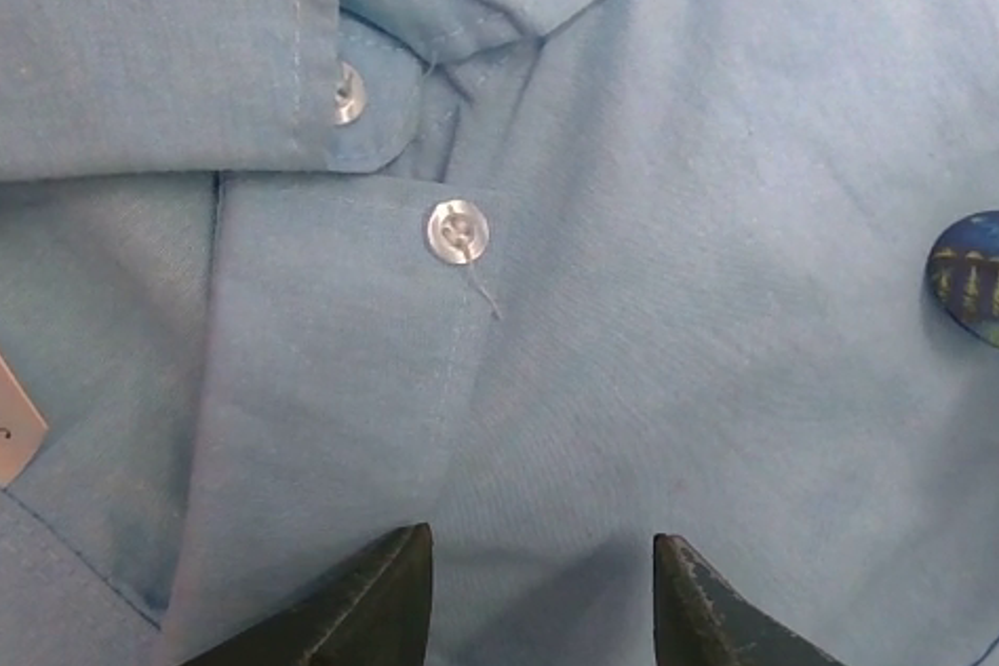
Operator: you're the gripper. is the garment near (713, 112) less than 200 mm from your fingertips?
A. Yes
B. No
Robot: A.
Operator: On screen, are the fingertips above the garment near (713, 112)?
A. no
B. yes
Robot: A.
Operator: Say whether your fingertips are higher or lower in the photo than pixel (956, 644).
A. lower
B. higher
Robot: B.
